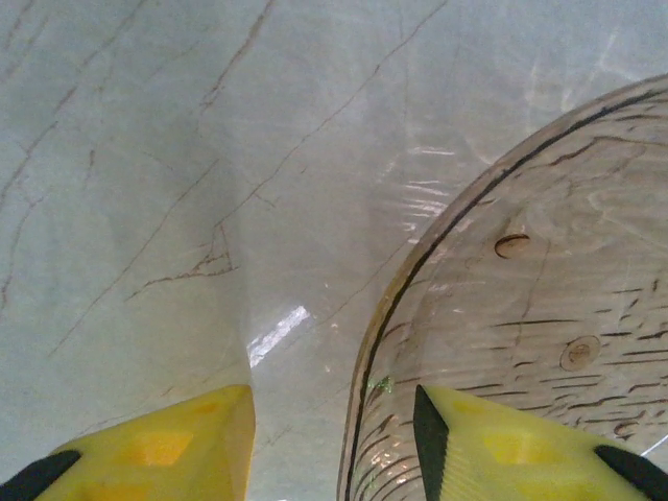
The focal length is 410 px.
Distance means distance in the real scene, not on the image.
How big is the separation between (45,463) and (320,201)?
0.200ft

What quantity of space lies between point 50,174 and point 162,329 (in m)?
0.035

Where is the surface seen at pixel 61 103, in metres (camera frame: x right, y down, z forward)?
(-0.042, -0.023, 0.064)

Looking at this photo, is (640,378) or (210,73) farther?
(640,378)

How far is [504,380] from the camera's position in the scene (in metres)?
0.111

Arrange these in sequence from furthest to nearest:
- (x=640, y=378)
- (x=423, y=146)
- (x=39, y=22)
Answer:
(x=640, y=378)
(x=423, y=146)
(x=39, y=22)

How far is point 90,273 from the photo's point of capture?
7.6cm

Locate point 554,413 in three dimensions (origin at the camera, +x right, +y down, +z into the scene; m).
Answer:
(0.068, 0.049, 0.122)

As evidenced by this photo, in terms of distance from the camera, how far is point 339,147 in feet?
0.248

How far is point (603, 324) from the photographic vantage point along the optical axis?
4.32 inches

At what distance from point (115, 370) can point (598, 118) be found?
0.372 ft

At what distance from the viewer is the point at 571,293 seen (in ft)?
0.337

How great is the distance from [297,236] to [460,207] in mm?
35

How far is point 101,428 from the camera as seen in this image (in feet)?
0.301

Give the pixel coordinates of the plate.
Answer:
(543, 292)

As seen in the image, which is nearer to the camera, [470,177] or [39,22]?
[39,22]

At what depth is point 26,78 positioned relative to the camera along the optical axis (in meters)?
0.061

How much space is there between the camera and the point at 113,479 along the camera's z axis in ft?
0.188
